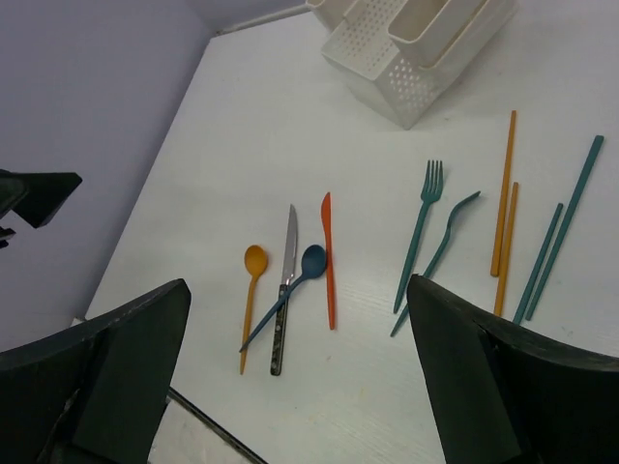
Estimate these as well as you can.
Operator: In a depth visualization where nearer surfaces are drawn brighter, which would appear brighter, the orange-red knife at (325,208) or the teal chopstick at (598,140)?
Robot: the teal chopstick
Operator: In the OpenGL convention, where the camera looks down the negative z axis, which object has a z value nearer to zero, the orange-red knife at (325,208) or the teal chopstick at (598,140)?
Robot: the teal chopstick
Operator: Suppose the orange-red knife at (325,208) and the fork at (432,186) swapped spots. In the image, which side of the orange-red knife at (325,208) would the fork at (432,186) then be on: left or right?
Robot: left
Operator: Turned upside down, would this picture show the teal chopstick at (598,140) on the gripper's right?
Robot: no
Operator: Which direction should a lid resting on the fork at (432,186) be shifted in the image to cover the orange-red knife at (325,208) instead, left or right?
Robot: left
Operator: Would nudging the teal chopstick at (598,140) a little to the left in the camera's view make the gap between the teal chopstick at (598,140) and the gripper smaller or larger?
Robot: smaller
